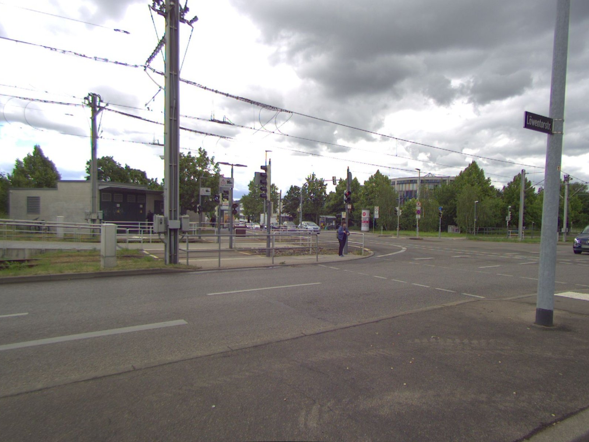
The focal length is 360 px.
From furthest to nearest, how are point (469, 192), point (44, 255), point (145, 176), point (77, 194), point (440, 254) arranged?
point (145, 176) > point (469, 192) > point (77, 194) > point (440, 254) > point (44, 255)

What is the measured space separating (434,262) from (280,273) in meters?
6.74

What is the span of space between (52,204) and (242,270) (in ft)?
78.9

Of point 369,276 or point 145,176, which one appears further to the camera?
point 145,176

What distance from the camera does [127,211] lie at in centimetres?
2960

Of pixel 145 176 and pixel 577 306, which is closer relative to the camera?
pixel 577 306

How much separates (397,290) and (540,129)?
417cm

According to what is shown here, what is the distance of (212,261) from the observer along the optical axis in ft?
39.1

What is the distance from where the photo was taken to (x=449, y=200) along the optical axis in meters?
69.4

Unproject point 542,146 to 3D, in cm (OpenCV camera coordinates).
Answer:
(337, -97, 501)

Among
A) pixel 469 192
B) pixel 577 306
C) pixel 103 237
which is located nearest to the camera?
pixel 577 306

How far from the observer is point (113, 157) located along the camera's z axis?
52607mm

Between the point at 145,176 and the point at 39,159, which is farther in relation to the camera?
the point at 145,176

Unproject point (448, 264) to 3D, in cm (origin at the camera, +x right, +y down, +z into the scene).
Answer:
(549, 150, 1305)

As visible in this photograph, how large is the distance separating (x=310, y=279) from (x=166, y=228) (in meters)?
4.88

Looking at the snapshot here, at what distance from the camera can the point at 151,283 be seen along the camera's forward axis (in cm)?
807

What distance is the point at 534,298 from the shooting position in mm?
5077

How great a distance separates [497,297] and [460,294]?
72 centimetres

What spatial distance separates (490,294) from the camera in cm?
766

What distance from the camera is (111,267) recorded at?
9409mm

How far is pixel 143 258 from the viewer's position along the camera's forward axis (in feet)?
40.3

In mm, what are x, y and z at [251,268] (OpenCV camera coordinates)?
(-1293, 1350, 10734)

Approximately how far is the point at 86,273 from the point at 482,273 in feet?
36.0
